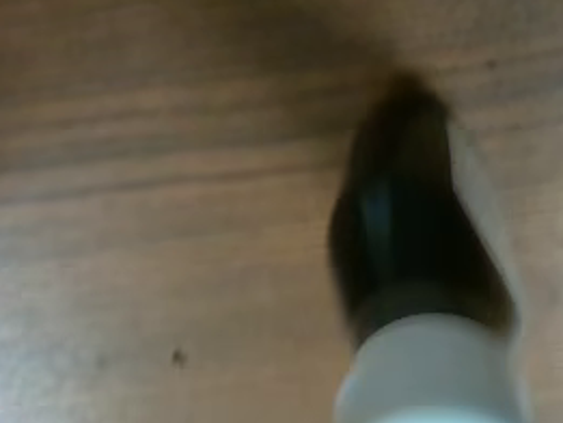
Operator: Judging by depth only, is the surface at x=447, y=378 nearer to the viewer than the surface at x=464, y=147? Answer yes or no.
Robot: Yes.
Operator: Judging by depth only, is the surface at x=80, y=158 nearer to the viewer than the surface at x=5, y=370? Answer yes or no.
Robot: Yes.
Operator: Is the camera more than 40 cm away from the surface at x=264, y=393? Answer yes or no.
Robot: No.
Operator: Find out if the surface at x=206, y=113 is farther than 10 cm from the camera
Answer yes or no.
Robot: Yes.
